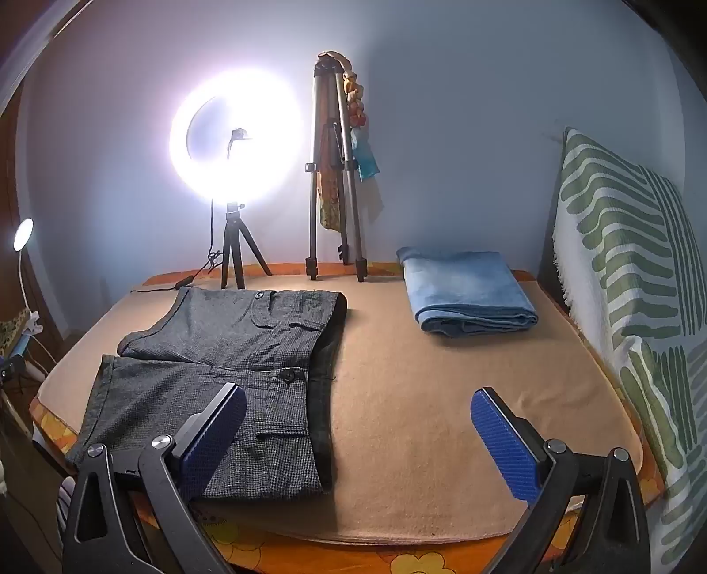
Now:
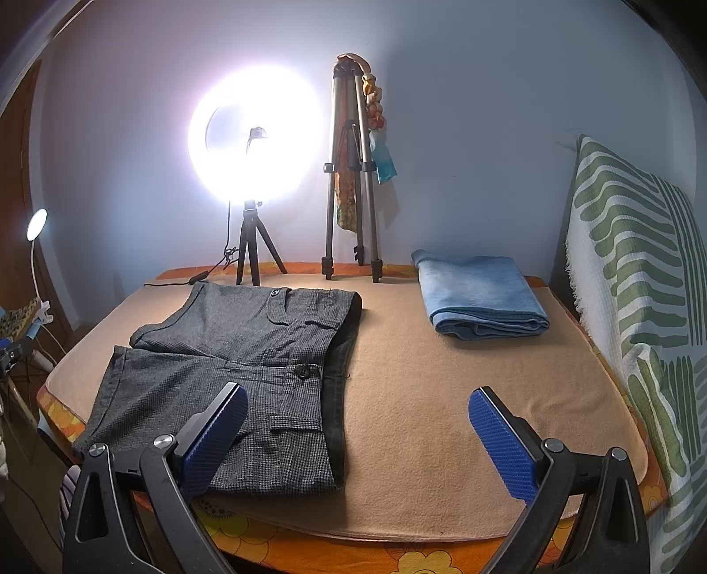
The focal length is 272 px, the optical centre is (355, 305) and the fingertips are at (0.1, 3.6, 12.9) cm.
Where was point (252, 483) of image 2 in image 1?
[240, 489]
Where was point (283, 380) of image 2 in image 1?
[268, 385]
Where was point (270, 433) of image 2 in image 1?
[256, 439]
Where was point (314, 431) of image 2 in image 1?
[300, 435]
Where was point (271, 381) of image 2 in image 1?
[256, 386]
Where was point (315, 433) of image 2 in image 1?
[301, 437]
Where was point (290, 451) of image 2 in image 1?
[276, 457]
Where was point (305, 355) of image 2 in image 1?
[290, 358]
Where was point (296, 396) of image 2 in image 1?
[281, 401]
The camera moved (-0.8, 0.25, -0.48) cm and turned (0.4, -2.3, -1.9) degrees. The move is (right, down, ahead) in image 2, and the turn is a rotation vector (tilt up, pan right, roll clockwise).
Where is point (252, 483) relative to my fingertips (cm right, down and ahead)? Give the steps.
In image 1: (240, 489)
Lens distortion: too large to triangulate
Depth: about 20.5 cm
Right of the camera: about -9.8 cm
Down from the camera: about 16.9 cm
Offset = (right, down, depth) - fingertips = (-9.8, 16.9, 20.5) - (0.1, 3.6, 12.9) = (-9.9, 13.3, 7.6) cm
Would the fingertips close on that exact spot? no
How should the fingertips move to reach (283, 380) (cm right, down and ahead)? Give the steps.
In image 1: (268, 385)
Lens distortion: small
Corrected for the turn = (268, 385) rotated by (-0.4, 2.3, 1.9) degrees = (277, 383)
Shift in x = 277 - 283 = -6 px, too small to triangulate
Depth: about 34.0 cm
Right of the camera: about -9.5 cm
Down from the camera: about 9.9 cm
Offset = (right, down, depth) - fingertips = (-9.5, 9.9, 34.0) - (0.1, 3.6, 12.9) = (-9.6, 6.3, 21.1) cm
Would the fingertips close on that exact spot? no
